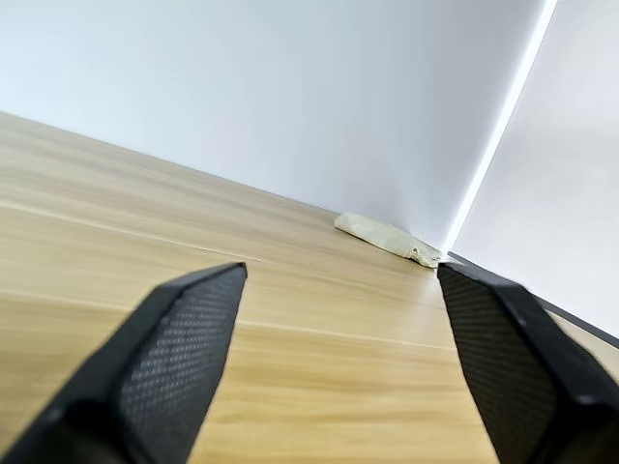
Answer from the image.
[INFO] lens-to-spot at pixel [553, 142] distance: 674 millimetres
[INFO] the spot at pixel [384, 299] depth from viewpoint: 335 millimetres
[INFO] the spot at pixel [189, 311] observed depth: 68 millimetres
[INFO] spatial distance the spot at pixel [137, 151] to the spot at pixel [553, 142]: 897 millimetres
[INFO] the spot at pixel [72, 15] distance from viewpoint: 462 millimetres
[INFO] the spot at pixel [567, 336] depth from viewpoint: 57 millimetres
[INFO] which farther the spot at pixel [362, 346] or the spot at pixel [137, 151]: The spot at pixel [137, 151]
